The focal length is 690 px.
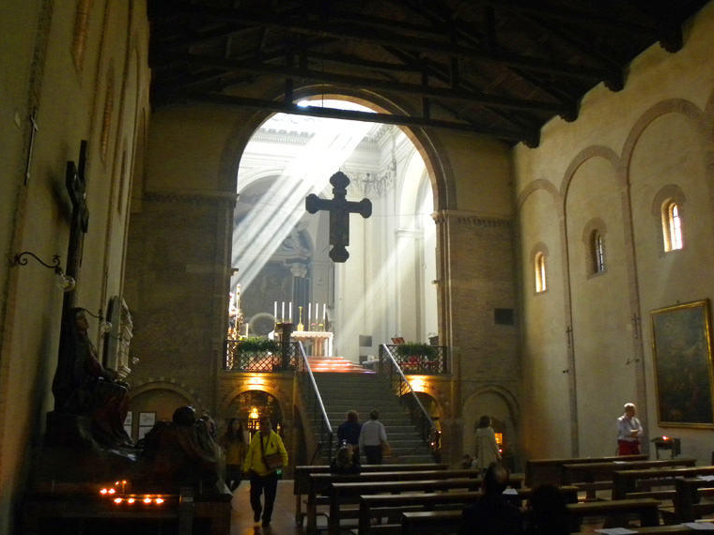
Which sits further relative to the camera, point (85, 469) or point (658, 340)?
point (658, 340)

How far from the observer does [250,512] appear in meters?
10.2

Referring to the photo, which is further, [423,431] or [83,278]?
[423,431]

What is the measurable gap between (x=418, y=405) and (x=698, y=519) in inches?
361

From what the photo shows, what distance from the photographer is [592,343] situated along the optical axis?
17088 mm

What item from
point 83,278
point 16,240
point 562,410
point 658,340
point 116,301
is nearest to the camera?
point 16,240

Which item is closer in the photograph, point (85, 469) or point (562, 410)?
point (85, 469)

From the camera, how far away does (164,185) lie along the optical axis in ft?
60.8

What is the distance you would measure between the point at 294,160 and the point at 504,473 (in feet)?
89.2

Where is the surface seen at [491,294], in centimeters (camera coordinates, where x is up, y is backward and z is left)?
(-80, -2065, -400)

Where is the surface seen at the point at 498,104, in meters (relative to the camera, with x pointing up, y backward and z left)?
(4.12, -17.54, -3.57)

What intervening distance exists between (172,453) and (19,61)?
3.32m

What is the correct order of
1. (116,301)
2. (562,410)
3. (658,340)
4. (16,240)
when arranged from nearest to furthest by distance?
1. (16,240)
2. (116,301)
3. (658,340)
4. (562,410)

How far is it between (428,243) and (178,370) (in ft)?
43.6

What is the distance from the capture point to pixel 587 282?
17.5 metres

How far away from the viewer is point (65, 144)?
669cm

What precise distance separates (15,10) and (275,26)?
9844 mm

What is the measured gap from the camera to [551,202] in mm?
19327

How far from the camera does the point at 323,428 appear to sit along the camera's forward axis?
1517 cm

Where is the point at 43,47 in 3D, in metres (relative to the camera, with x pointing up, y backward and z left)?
(1.72, -5.33, 2.45)

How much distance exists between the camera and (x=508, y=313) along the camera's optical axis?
67.7 feet

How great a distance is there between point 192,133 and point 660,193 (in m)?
12.0

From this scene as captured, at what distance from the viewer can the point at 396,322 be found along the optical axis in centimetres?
2765
